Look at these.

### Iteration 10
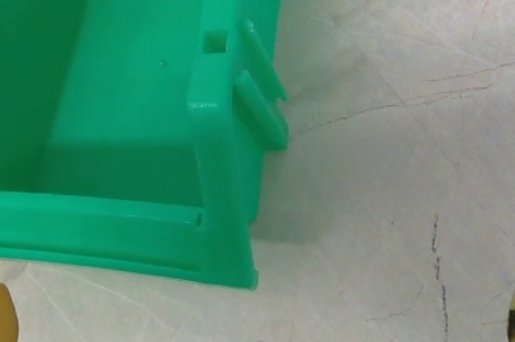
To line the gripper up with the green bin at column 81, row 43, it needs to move 8 centimetres left.

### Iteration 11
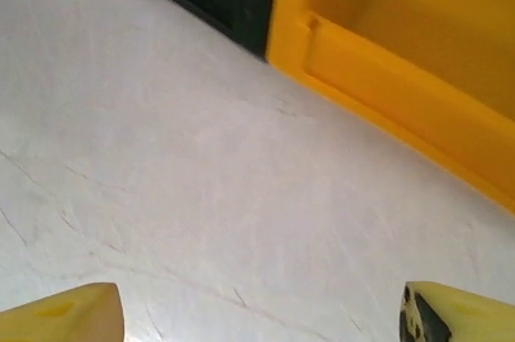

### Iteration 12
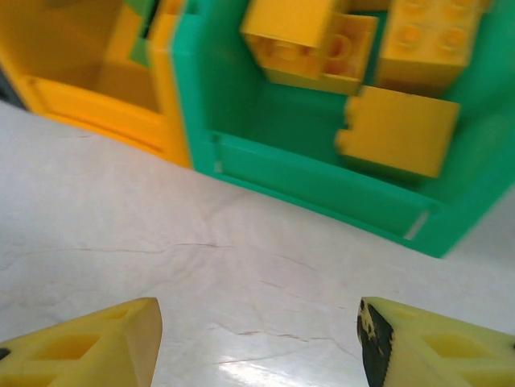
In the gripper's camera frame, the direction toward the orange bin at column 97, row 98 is up.
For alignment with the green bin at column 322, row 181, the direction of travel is right.
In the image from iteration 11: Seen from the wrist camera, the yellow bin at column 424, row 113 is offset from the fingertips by 5 centimetres right.
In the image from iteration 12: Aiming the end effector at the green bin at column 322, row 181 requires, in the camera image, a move up.
